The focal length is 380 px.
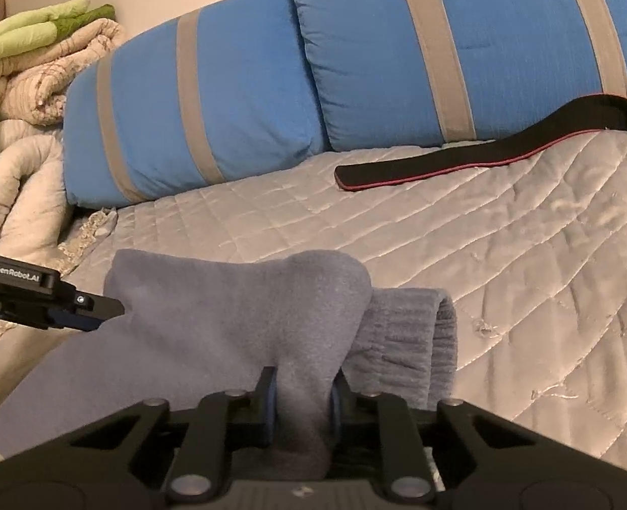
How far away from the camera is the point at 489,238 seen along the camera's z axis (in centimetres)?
26.5

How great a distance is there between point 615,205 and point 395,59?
31.0 cm

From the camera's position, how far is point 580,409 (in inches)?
4.99

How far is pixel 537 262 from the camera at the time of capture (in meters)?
0.220

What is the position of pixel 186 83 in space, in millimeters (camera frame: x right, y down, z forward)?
(-203, -285, 545)

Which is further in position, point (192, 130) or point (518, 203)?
point (192, 130)

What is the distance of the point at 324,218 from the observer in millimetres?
383

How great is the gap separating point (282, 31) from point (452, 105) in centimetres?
27.8

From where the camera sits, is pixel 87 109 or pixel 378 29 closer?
pixel 378 29

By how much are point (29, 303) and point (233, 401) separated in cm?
22.7

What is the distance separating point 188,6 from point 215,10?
0.441m

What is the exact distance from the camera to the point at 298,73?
50.7 centimetres

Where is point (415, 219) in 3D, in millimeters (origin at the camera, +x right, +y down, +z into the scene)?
(92, -32, 329)

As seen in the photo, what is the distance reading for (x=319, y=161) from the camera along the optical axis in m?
0.506

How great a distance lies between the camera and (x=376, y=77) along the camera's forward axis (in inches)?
17.30

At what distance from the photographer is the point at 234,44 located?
0.511 m

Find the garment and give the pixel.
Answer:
(222, 319)

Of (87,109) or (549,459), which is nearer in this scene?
(549,459)
